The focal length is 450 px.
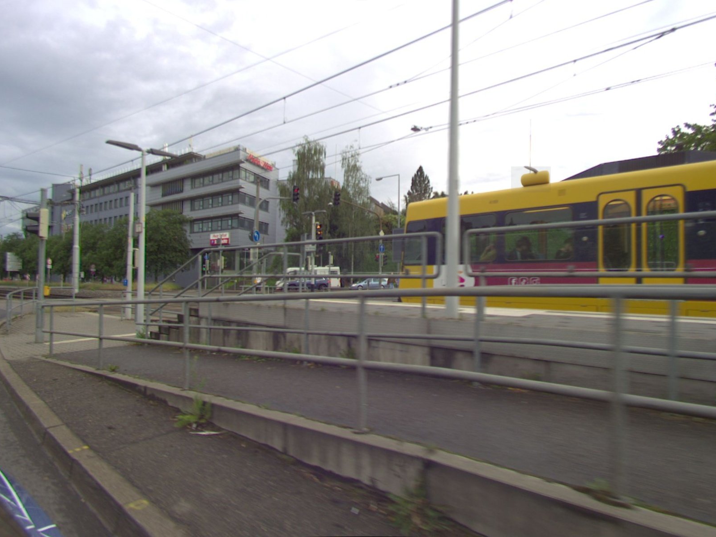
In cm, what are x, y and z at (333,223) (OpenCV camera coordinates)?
(-320, -570, 5863)

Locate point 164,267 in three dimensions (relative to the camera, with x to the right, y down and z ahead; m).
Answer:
(-24.95, -0.13, 57.84)

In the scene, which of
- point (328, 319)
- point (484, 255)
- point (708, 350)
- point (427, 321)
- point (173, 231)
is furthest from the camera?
point (173, 231)

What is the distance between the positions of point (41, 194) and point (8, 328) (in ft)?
15.5

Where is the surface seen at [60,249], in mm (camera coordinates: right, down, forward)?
(-49185, -3117, 74524)

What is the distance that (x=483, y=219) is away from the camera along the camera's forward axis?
12901mm

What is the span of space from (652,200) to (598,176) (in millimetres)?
1080

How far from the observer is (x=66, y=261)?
73.4 meters

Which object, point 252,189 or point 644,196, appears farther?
point 252,189

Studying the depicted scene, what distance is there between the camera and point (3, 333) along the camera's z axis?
11240mm

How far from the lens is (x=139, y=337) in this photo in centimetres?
932

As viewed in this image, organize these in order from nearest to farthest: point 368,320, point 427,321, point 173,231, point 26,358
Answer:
point 427,321 → point 368,320 → point 26,358 → point 173,231

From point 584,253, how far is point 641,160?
2.03m

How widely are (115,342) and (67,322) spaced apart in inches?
201

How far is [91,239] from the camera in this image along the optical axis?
68989 mm

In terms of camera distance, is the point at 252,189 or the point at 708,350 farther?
the point at 252,189

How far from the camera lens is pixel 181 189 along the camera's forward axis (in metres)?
74.9

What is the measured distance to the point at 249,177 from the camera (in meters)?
67.2

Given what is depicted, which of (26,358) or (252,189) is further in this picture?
(252,189)

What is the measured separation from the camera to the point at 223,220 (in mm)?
67252

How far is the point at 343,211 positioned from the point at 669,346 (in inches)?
2066

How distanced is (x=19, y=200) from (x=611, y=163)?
1643 inches

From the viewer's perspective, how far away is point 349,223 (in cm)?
5668
